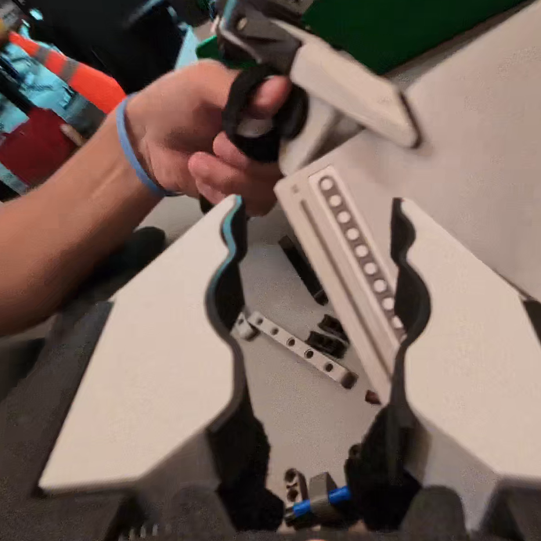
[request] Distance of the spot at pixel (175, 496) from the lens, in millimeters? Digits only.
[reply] 63
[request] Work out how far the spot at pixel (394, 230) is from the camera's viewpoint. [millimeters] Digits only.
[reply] 122
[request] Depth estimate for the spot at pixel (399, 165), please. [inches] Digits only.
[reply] 6.9
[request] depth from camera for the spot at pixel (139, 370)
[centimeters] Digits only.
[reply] 8.2
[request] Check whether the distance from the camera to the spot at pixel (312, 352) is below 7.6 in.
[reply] No
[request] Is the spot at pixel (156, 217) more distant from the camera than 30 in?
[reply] No
